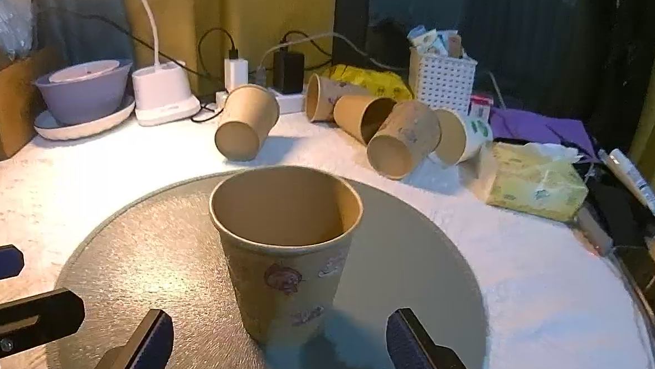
> When the wrist drifts right in the image from above the brown paper cup at pixel (410, 133), is it going toward or away from the desk lamp?
Away from.
> Always grabbing the leftmost remaining item in view, which of the brown paper cup at pixel (410, 133) or the desk lamp gets picked second?
The brown paper cup.
> To move the white basket at pixel (440, 82) farther from the middle of the picture, which way would it have to go, right or left?
Right.
